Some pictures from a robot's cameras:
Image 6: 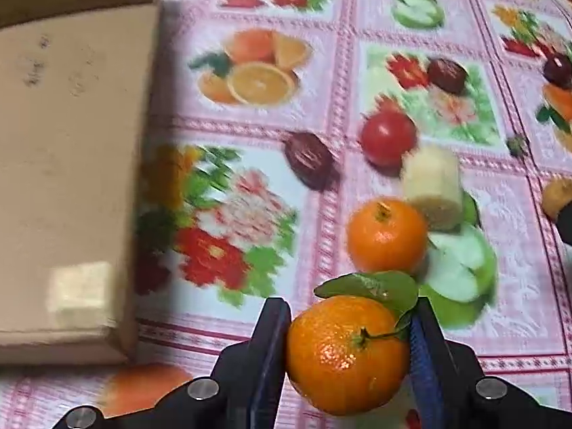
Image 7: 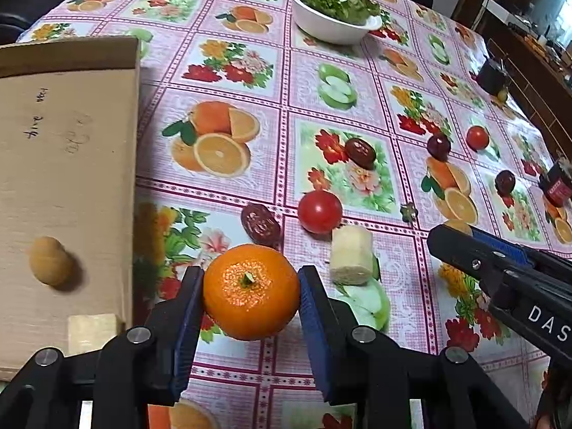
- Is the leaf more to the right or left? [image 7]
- left
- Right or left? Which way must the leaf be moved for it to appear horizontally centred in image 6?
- left
